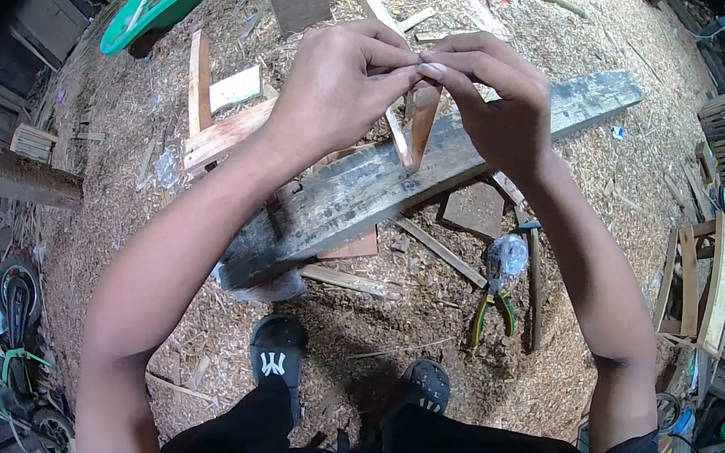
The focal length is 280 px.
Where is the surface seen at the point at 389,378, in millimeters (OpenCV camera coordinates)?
(53, 312, 517)

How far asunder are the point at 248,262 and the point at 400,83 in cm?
38.8

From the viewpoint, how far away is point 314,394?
0.518 meters

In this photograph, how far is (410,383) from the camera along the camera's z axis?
1.655 feet

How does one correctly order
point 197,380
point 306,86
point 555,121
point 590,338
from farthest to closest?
point 197,380 > point 555,121 > point 590,338 > point 306,86

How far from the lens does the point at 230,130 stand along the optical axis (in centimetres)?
22.1

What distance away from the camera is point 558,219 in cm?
19.6

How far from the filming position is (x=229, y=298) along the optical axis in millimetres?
551

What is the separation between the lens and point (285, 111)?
161 millimetres

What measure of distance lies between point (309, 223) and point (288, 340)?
240 millimetres

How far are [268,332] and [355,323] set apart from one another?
177mm

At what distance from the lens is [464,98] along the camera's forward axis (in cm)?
18.4

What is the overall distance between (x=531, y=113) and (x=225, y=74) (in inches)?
26.77

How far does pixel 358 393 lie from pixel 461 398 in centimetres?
23.8

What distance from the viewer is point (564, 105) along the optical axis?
453 millimetres

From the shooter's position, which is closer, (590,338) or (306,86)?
(306,86)

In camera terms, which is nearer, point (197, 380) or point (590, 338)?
point (590, 338)

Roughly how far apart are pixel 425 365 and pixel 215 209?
0.508 meters

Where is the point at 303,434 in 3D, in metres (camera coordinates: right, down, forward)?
(-0.146, 0.469, 0.505)

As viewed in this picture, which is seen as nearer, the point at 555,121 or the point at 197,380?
the point at 555,121

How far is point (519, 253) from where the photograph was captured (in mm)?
501

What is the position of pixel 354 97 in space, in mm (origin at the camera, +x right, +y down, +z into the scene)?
(-6, -82, 165)

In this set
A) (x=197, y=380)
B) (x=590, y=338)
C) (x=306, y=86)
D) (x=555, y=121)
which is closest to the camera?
(x=306, y=86)
